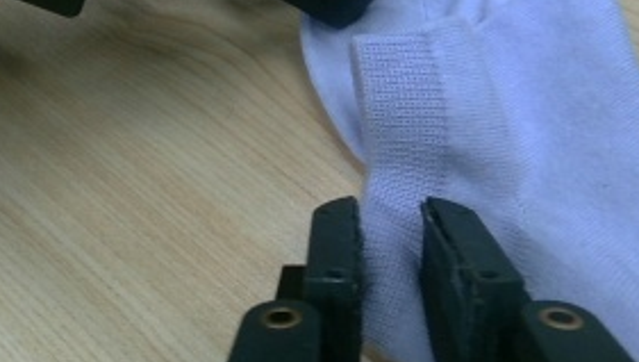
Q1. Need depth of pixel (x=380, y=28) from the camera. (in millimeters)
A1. 120 mm

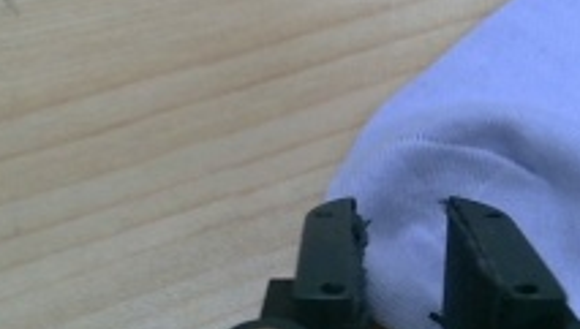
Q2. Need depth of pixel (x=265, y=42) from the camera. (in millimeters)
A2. 151 mm

